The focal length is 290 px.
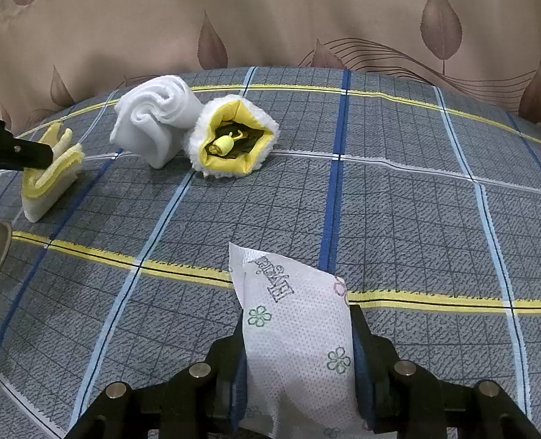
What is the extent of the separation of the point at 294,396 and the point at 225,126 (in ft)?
0.526

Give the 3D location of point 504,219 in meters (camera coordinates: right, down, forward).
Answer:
(0.158, -0.004, 0.147)

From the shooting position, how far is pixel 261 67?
0.299m

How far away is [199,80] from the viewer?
0.305 m

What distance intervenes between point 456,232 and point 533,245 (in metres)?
0.064

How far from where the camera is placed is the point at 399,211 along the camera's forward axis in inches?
6.33

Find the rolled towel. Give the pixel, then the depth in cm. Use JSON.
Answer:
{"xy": [158, 122], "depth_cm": 16.8}

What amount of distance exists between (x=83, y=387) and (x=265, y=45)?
0.349 m

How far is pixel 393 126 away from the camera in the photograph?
226mm

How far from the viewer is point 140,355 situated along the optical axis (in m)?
0.116

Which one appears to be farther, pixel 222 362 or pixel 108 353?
pixel 108 353

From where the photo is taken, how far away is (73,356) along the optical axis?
11.6 cm

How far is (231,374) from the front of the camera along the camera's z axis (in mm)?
75

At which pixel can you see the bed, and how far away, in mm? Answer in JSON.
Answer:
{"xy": [442, 215], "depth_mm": 156}

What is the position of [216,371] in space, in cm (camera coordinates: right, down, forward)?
(-1.7, 4.5, 7.6)

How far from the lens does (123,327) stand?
0.416 feet

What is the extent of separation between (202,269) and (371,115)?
0.650ft

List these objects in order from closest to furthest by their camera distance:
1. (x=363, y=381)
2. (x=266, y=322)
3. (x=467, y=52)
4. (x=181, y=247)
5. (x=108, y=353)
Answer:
1. (x=363, y=381)
2. (x=266, y=322)
3. (x=108, y=353)
4. (x=181, y=247)
5. (x=467, y=52)

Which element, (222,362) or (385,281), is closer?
(222,362)
